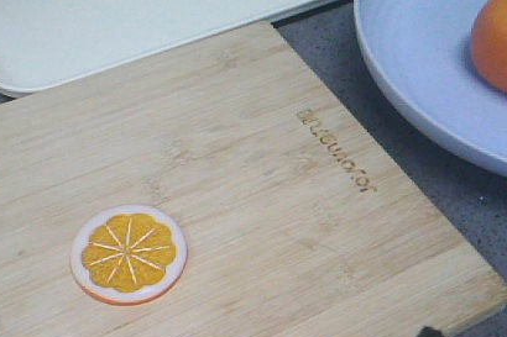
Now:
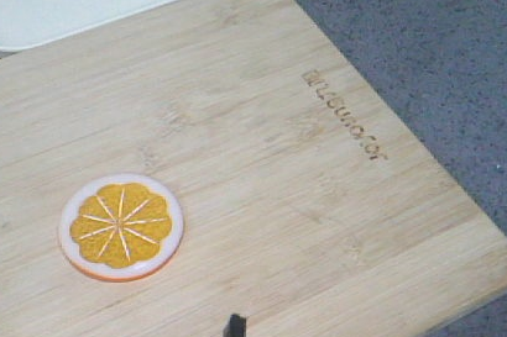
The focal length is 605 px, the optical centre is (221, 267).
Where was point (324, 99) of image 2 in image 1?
[317, 136]
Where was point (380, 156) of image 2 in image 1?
[370, 188]
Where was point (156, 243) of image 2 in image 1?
[161, 269]
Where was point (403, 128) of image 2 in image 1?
[392, 163]
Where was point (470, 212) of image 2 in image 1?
[454, 241]
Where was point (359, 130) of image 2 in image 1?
[350, 164]
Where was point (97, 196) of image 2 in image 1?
[106, 226]
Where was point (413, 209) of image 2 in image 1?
[402, 237]
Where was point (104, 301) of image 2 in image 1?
[112, 324]
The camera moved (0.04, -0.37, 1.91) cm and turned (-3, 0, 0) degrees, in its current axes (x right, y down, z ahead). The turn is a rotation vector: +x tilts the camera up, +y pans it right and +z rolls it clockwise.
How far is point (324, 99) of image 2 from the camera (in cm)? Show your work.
Same point in image 1: (317, 136)
Lens distortion: small
With the camera's turn undone = (317, 136) rotated by (3, 0, 0) degrees = (318, 102)
Shift in x = 318 − 324 = -6 px, too small to triangulate
Depth by eye ≈ 33.3 cm
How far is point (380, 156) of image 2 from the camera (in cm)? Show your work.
Same point in image 1: (370, 188)
Lens distortion: small
With the camera's turn undone = (370, 188) rotated by (3, 0, 0) degrees = (371, 156)
Shift in x = 371 − 380 = -9 px, too small to triangulate
Depth by eye ≈ 31.5 cm
